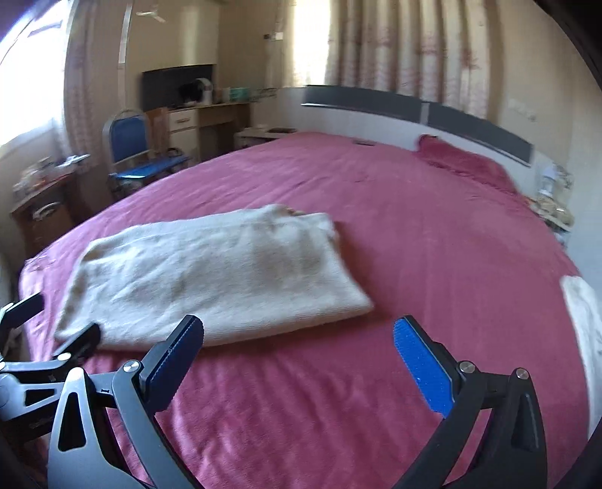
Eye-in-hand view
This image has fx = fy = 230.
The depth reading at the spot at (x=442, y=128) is 4 feet.
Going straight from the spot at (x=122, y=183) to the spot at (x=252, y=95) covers 5 feet.
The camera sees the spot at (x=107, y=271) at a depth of 1 foot.
